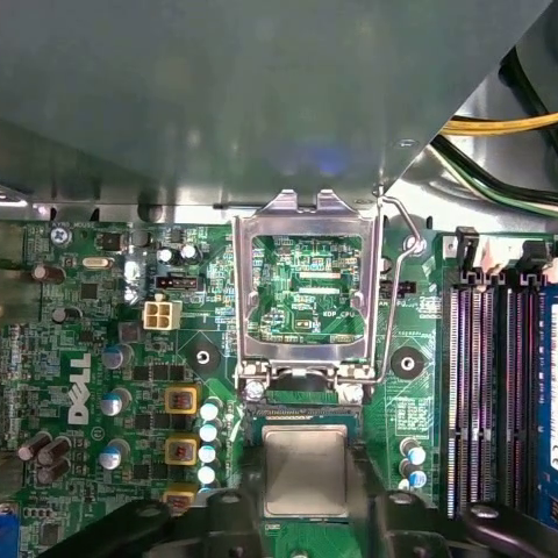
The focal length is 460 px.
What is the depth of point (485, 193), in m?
0.166
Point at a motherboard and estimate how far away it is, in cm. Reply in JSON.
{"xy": [426, 406], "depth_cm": 17.0}
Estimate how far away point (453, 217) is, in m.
0.181
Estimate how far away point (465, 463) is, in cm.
16.5
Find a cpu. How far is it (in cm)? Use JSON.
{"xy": [306, 471], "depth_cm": 16.3}
